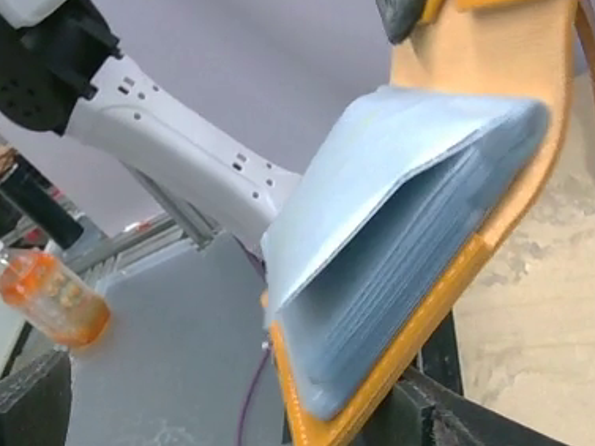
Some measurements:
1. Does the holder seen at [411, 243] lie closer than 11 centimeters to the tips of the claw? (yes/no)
yes
